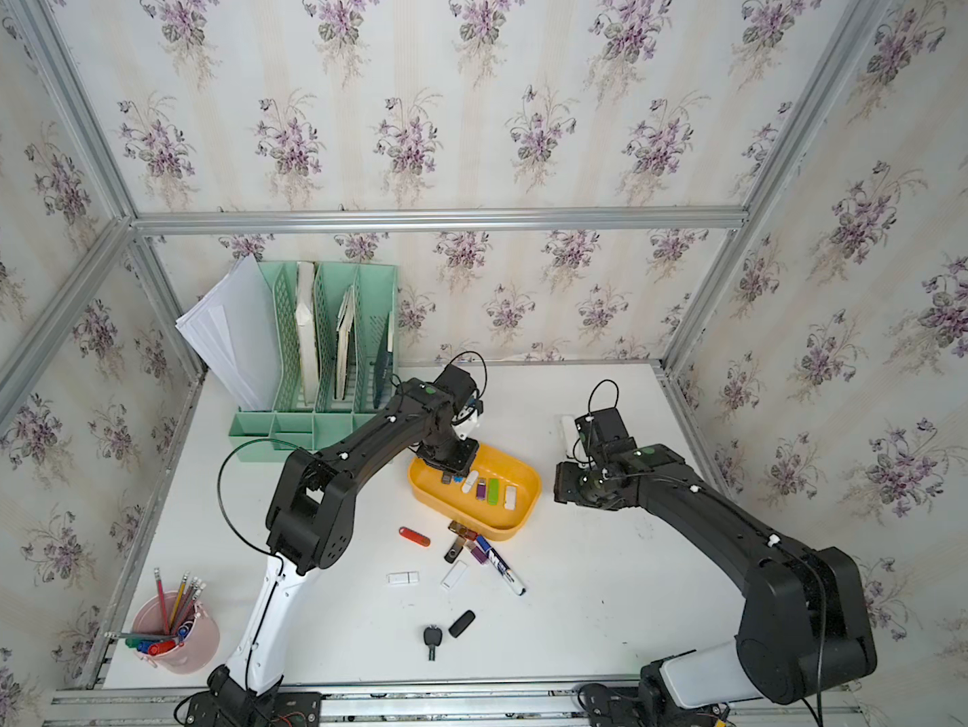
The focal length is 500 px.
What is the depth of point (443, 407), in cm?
72.8
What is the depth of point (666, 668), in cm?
64.7
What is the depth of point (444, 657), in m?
0.816
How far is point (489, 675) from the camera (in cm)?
78.8
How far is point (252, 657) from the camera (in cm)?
62.9
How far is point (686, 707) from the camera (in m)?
0.624
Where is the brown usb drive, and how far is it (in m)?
(459, 528), 0.945 m
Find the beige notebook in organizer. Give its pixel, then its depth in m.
(345, 314), 1.027 m
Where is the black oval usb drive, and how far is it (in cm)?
(462, 622), 84.1 cm
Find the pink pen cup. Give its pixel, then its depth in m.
(180, 635), 0.715 m
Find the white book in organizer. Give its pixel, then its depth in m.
(309, 368), 1.044 m
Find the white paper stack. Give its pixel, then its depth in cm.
(232, 326), 96.5 cm
